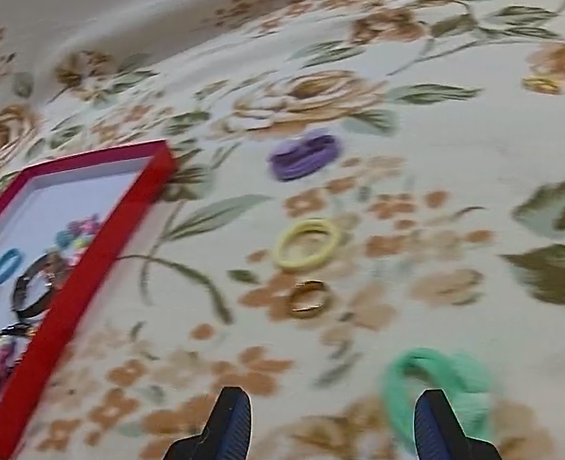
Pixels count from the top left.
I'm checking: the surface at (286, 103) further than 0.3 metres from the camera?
yes
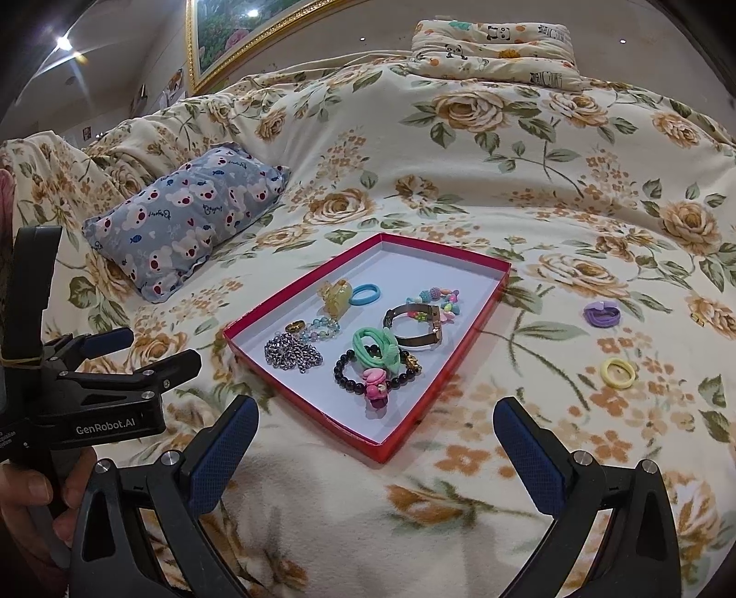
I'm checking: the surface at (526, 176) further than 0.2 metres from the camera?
yes
